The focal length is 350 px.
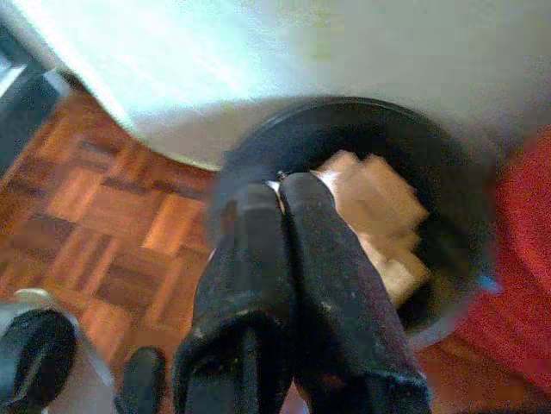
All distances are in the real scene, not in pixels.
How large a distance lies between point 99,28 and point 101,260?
468 mm

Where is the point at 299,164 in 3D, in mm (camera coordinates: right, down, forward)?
(37, -58, 496)

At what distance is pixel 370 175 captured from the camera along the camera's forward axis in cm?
45.6

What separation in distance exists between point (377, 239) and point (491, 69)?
0.770ft

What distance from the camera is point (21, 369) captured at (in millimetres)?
269

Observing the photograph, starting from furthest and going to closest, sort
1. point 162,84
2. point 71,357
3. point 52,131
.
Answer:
point 52,131
point 162,84
point 71,357

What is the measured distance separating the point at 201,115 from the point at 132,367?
17.77 inches

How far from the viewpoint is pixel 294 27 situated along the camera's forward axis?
0.34 meters

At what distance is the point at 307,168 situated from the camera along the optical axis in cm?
50.7

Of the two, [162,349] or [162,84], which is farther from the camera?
[162,349]

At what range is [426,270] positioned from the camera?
433 millimetres

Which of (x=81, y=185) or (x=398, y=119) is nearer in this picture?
(x=398, y=119)

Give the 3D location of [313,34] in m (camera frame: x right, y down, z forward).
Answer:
(0.041, -0.169, 0.345)

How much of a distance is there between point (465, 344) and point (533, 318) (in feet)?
0.73

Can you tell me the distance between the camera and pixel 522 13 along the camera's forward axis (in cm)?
26.3

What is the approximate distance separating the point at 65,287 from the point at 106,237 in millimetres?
127

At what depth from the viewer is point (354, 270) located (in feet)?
0.20

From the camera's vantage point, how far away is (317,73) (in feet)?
1.29

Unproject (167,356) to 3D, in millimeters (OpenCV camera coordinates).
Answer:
(-189, 271, 624)

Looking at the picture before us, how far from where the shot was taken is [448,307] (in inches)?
12.66

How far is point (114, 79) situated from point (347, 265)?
1.960 ft

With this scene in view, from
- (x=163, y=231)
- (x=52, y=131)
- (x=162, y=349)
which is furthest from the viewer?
(x=52, y=131)

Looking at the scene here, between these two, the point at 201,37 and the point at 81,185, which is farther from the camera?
the point at 81,185
